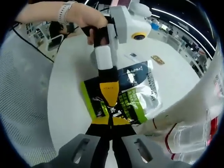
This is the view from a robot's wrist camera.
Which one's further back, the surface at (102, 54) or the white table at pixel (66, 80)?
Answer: the white table at pixel (66, 80)
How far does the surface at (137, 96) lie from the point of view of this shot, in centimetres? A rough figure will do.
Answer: 14 centimetres
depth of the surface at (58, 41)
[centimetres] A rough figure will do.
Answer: 90 centimetres
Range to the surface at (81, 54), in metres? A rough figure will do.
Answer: 0.23 metres
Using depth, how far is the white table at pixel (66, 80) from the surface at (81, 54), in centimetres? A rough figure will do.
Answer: 11 centimetres
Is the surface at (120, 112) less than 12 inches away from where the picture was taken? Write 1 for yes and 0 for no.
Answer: 1
